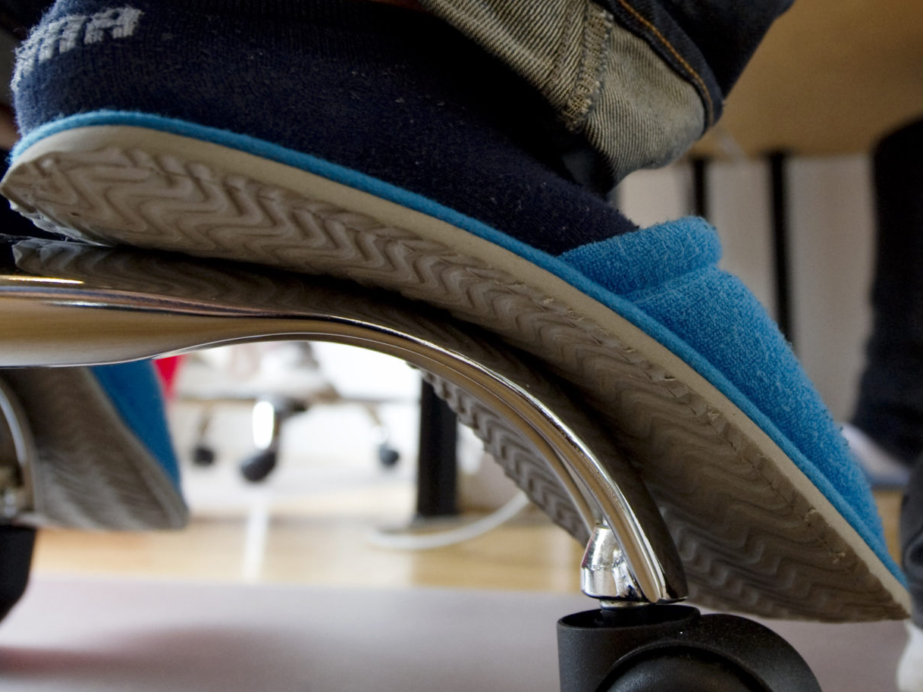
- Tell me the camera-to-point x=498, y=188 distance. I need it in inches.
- 12.2 inches
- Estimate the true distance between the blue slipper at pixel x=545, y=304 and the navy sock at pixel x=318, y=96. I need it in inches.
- 2.9 inches
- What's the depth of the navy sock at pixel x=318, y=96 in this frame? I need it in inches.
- 11.5 inches
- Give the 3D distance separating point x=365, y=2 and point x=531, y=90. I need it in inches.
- 2.0 inches
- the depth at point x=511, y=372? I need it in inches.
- 13.4 inches
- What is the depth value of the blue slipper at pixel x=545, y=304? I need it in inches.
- 11.9 inches
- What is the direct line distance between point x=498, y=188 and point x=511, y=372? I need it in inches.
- 2.3 inches
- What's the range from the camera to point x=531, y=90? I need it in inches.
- 13.2 inches
